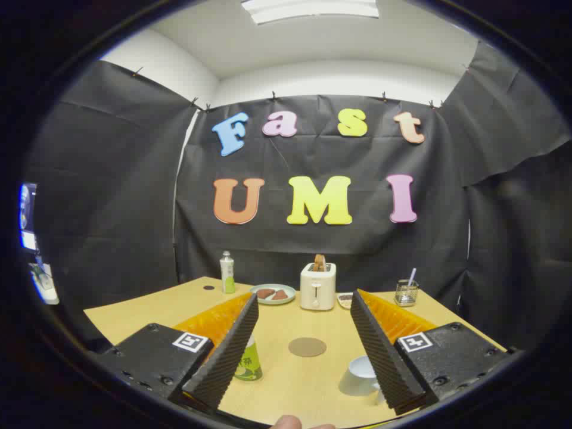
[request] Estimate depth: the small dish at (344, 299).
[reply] 25.1 in
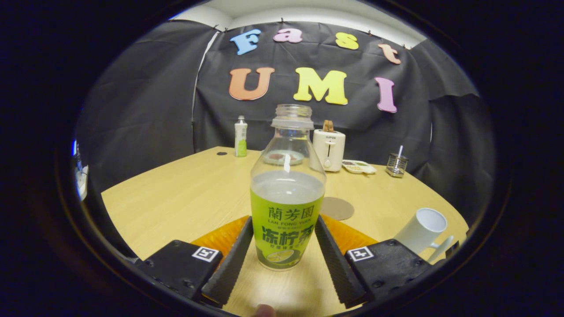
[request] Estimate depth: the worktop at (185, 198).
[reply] 9.5 in
